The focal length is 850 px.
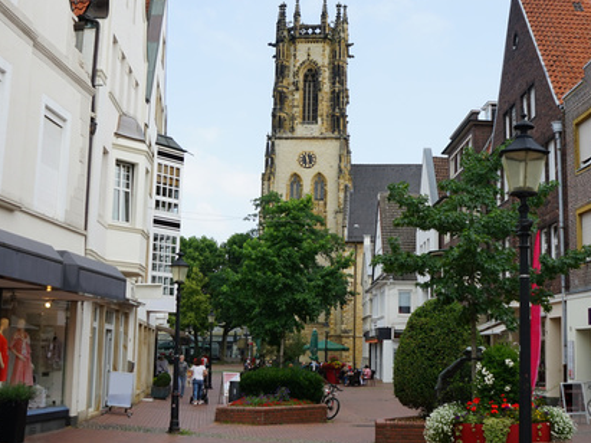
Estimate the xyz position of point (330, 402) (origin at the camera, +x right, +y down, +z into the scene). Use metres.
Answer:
(1.04, 5.40, 25.40)

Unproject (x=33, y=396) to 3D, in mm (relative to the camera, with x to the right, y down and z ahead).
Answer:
(-5095, 3409, 16924)

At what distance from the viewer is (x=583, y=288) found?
934 inches

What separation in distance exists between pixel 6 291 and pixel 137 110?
38.7ft

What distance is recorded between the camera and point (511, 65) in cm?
3127

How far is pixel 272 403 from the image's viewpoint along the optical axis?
23.4 meters

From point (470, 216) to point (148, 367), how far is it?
91.3 feet

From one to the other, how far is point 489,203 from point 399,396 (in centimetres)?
561

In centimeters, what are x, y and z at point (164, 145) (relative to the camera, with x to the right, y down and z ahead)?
(-536, -311, 3521)

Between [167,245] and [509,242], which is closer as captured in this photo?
[509,242]

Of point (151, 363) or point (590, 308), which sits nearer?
point (590, 308)

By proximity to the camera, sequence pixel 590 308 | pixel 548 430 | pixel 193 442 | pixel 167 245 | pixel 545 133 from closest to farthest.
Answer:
1. pixel 548 430
2. pixel 193 442
3. pixel 590 308
4. pixel 545 133
5. pixel 167 245

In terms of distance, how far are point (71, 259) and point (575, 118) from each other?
15.1 m

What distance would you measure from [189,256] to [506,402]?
64.6 m

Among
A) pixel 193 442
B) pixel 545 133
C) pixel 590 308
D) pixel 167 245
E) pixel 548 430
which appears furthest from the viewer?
pixel 167 245

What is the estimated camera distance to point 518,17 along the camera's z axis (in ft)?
99.1

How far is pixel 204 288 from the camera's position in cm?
7392

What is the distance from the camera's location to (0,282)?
16149 mm

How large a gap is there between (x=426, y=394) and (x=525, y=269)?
10.2 metres

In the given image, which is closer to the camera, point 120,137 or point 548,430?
point 548,430

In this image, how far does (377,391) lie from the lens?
44.7m

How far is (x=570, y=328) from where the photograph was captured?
80.8 feet

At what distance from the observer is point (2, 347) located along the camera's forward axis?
55.8 feet
